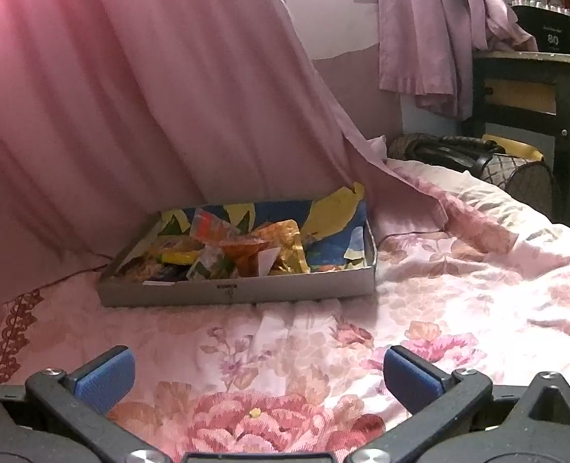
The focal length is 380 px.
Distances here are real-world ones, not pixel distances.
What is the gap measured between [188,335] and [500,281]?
0.379 m

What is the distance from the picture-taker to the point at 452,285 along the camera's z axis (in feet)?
1.411

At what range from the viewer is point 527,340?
32.8 centimetres

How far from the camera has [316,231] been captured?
0.605 m

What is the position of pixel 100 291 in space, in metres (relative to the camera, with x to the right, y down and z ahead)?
(-0.242, 0.077, 0.460)

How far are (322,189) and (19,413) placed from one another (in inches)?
24.09

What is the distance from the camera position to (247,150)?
638 mm

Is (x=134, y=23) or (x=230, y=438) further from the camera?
(x=134, y=23)

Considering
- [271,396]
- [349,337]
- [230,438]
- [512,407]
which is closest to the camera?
[512,407]

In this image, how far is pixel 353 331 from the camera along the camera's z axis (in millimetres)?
390

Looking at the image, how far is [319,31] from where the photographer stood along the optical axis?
0.757 m

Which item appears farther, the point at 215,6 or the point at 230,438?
the point at 215,6

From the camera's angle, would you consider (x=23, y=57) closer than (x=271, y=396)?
No

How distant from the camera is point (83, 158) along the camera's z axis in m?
0.574

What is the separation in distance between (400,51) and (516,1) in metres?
0.369

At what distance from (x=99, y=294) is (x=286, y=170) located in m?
0.365

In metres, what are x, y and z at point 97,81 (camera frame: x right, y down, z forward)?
(-0.323, -0.271, 0.582)

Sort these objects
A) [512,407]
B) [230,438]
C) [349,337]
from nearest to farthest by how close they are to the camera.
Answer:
[512,407] → [230,438] → [349,337]

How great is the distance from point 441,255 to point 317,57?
1.722 ft

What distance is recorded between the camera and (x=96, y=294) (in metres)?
0.496

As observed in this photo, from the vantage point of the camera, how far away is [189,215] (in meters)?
0.676

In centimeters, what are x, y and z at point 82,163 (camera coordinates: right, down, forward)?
(-33.6, -11.8, 57.4)

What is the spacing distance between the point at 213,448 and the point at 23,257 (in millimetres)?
510
